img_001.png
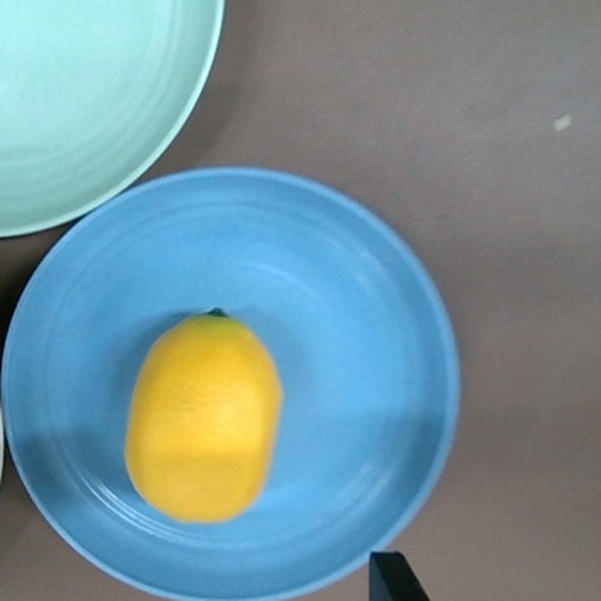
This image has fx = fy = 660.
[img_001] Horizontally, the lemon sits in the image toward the left.
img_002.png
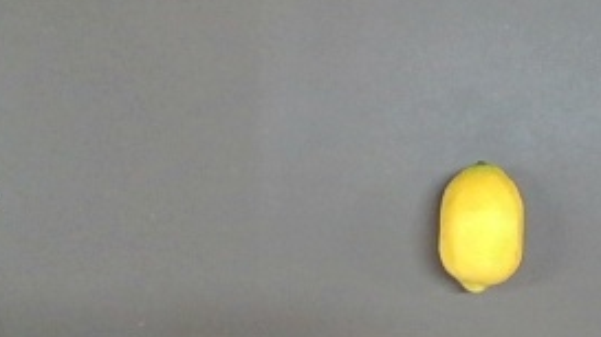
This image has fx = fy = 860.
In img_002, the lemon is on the right.
